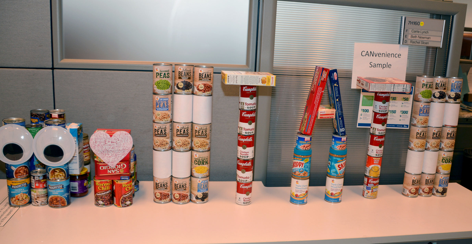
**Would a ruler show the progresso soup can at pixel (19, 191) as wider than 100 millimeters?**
no

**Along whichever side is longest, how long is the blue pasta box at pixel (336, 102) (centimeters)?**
28.3

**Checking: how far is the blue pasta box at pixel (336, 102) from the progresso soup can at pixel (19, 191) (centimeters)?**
131.3

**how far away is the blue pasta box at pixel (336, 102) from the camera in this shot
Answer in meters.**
1.566

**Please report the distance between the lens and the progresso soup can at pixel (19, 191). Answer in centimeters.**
141.4

